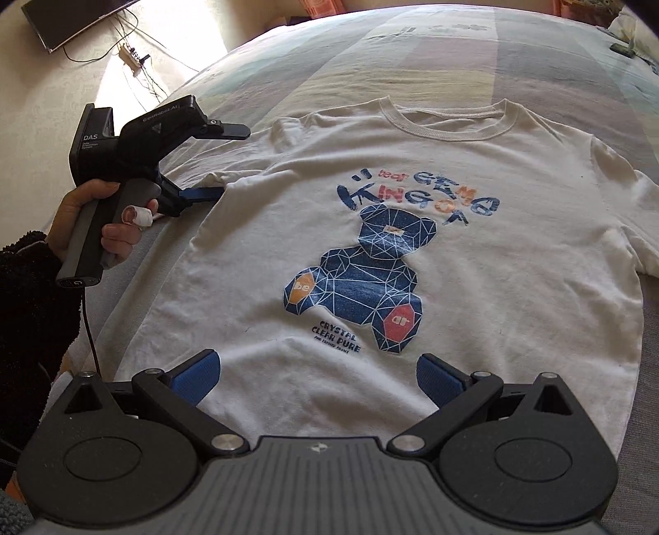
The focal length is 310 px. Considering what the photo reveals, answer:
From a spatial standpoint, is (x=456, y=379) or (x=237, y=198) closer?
(x=456, y=379)

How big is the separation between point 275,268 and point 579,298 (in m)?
0.237

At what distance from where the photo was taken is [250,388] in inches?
7.89

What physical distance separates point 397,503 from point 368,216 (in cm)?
23.2

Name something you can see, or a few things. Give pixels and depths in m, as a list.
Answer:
- wide bed (312,61): 0.563 m
- patchwork bedspread (370,54): 0.490 m
- white T-shirt (473,288): 0.186 m

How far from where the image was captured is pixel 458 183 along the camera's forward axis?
240mm

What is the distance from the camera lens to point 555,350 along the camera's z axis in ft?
0.470

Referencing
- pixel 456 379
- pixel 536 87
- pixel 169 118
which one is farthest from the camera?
pixel 536 87

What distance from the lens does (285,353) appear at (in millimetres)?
206

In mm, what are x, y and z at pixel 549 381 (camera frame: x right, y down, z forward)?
(70, 30, 70)

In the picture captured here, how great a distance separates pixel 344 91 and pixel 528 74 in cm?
30.4

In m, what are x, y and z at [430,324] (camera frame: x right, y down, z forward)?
(0.071, 0.026, 0.185)

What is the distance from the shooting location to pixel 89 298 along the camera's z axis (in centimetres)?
36.5

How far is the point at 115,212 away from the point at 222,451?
0.261m

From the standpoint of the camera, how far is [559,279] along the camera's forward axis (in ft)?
0.534

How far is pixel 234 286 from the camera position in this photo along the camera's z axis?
10.30 inches

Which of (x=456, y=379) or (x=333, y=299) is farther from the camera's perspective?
(x=333, y=299)

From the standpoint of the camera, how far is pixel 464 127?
0.279 meters
